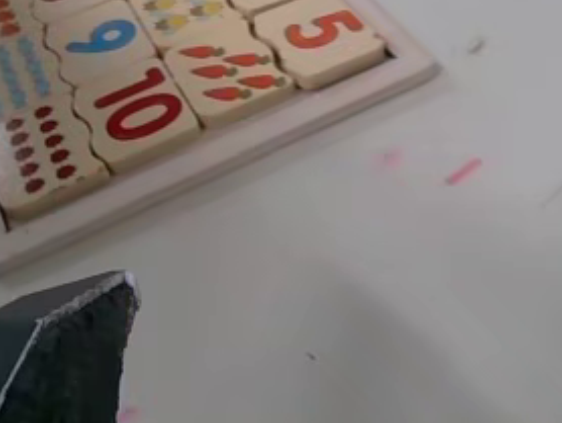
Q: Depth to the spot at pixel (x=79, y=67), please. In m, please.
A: around 0.241 m
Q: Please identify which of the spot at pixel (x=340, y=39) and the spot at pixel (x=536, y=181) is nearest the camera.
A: the spot at pixel (x=536, y=181)
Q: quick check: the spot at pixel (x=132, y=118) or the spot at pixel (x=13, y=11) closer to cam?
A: the spot at pixel (x=132, y=118)
